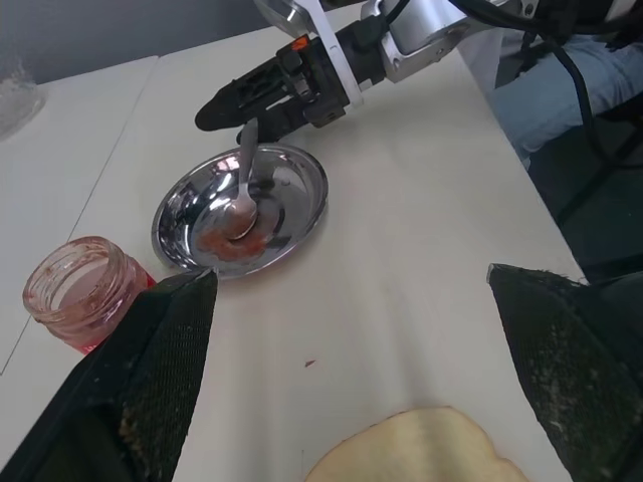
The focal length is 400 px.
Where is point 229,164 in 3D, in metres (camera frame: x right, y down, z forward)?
(-0.079, -0.069, 0.341)

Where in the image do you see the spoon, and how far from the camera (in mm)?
[242, 200], 332 mm

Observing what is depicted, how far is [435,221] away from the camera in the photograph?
279 millimetres

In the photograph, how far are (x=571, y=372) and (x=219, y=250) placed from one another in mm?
269

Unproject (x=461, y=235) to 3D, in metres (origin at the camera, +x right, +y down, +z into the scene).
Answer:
(0.094, -0.006, 0.267)

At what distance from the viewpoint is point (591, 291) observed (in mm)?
72

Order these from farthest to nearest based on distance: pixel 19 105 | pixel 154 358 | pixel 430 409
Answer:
pixel 19 105, pixel 430 409, pixel 154 358

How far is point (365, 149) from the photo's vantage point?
34.2 centimetres

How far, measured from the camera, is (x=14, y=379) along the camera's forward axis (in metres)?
0.275

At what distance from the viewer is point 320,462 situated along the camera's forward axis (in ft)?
0.619

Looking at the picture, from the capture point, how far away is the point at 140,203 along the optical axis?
0.368 meters

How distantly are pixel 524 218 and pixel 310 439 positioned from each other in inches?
7.65

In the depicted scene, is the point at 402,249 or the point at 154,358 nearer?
the point at 154,358

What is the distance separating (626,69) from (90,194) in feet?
3.121

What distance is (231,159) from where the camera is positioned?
340 mm

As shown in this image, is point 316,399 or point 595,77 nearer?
point 316,399

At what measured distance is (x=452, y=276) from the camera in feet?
0.817
